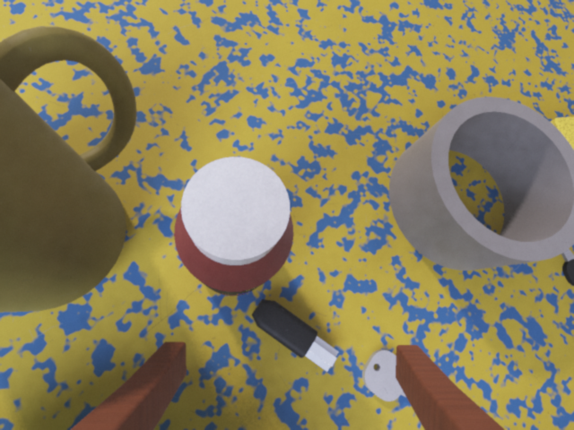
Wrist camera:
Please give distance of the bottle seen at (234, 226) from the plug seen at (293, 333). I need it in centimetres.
Somewhere around 10 centimetres.
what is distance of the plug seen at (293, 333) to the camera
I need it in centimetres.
It's roughly 17 centimetres from the lens.
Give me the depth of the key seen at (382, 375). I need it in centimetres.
Close to 18 centimetres.
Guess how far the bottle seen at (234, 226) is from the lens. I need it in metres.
I'd estimate 0.09 metres.
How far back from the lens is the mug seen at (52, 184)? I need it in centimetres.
It's roughly 11 centimetres from the lens.
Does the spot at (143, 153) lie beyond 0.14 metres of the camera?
Yep
